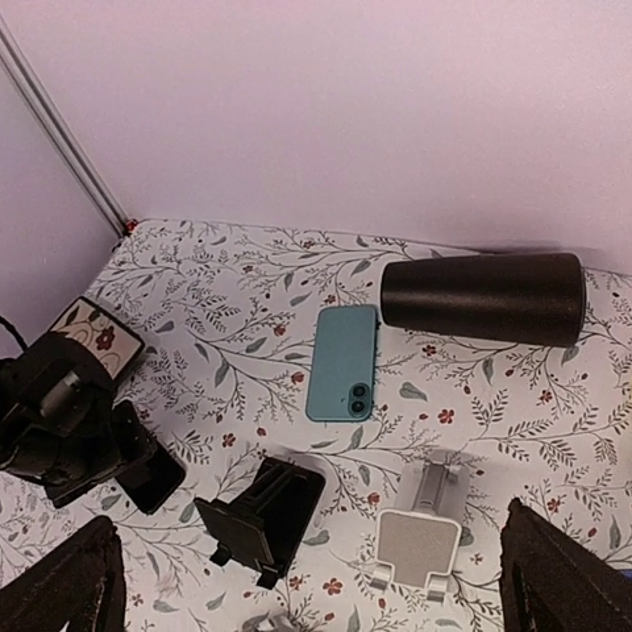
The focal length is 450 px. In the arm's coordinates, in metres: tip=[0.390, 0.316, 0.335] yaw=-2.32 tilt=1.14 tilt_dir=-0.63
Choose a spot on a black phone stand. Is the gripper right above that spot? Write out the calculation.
Black phone stand: at (258, 529)
Spot straight below the gripper: (406, 594)
Offset right in the image ≈ -0.102 m
Offset up in the image ≈ 0.054 m
Image right, in the arm's axes = (cos(yaw), sin(yaw)) = (cos(-2.32), sin(-2.32)) = (-0.681, -0.732)
Image up, in the arm's axes = (-sin(yaw), cos(yaw)) = (0.732, -0.681)
Move = offset right × image right + offset up × image up = -0.102 × (-0.681, -0.732) + 0.054 × (0.732, -0.681) = (0.109, 0.038) m
Target = tip + move = (0.390, 0.316) + (0.109, 0.038) = (0.499, 0.354) m
Length of the move = √(0.109² + 0.038²) = 0.115 m
Lined up (within 0.02 m)? 0.115 ≥ 0.02, so no
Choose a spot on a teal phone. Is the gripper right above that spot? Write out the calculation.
Teal phone: at (340, 391)
Spot straight below the gripper: (406, 594)
Offset right in the image ≈ -0.047 m
Offset up in the image ≈ 0.216 m
Image right, in the arm's axes = (cos(yaw), sin(yaw)) = (cos(-2.32), sin(-2.32)) = (-0.681, -0.732)
Image up, in the arm's axes = (-sin(yaw), cos(yaw)) = (0.732, -0.681)
Move = offset right × image right + offset up × image up = -0.047 × (-0.681, -0.732) + 0.216 × (0.732, -0.681) = (0.190, -0.113) m
Target = tip + move = (0.390, 0.316) + (0.190, -0.113) = (0.580, 0.203) m
Length of the move = √(0.190² + (-0.113)²) = 0.221 m
Lined up (within 0.02 m)? 0.221 ≥ 0.02, so no
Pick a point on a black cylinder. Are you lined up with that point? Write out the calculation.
Black cylinder: at (495, 296)
Spot straight below the gripper: (406, 594)
Offset right in the image ≈ 0.127 m
Offset up in the image ≈ 0.252 m
Image right, in the arm's axes = (cos(yaw), sin(yaw)) = (cos(-2.32), sin(-2.32)) = (-0.681, -0.732)
Image up, in the arm's axes = (-sin(yaw), cos(yaw)) = (0.732, -0.681)
Move = offset right × image right + offset up × image up = 0.127 × (-0.681, -0.732) + 0.252 × (0.732, -0.681) = (0.098, -0.265) m
Target = tip + move = (0.390, 0.316) + (0.098, -0.265) = (0.488, 0.051) m
Length of the move = √(0.098² + (-0.265)²) = 0.283 m
Lined up (within 0.02 m)? 0.283 ≥ 0.02, so no
